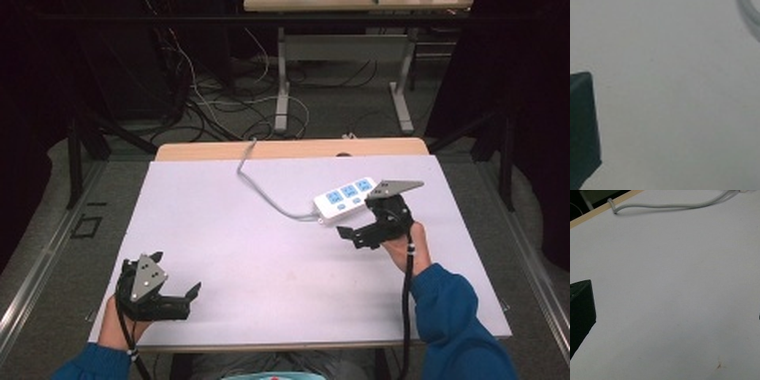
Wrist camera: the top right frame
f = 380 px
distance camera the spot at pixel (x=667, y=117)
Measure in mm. About 236mm.
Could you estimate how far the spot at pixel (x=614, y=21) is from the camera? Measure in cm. 28.8cm or so.
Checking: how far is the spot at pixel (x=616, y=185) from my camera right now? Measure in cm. The camera is 22.0cm from the spot at pixel (x=616, y=185).
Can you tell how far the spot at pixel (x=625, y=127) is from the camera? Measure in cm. It's roughly 23.9cm from the lens.
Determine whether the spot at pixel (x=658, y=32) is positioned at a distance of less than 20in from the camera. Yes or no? Yes
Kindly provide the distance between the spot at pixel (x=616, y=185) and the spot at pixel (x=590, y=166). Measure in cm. Close to 13.2cm.
